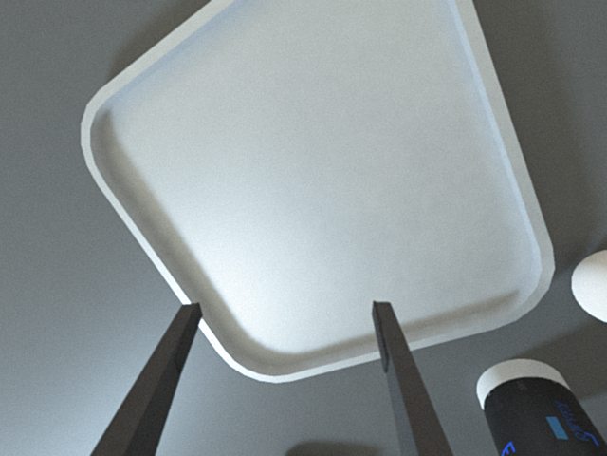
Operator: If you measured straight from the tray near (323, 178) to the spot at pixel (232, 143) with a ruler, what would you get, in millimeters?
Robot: As the crow flies, the tray near (323, 178) to the spot at pixel (232, 143) is 60 millimeters.
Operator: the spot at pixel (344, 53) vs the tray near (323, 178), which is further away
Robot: From the camera's viewpoint, the farther of the spot at pixel (344, 53) and the tray near (323, 178) is the tray near (323, 178).
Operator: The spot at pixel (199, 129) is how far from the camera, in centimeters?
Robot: The z-distance from the camera to the spot at pixel (199, 129) is 20.1 centimeters.
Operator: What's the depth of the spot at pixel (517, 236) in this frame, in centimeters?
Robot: The spot at pixel (517, 236) appears at a camera distance of 19.0 centimeters.
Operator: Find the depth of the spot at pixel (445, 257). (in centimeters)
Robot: Measured from the camera, the spot at pixel (445, 257) is 20.3 centimeters away.
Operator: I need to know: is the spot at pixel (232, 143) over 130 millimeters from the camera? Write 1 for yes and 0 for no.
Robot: 1
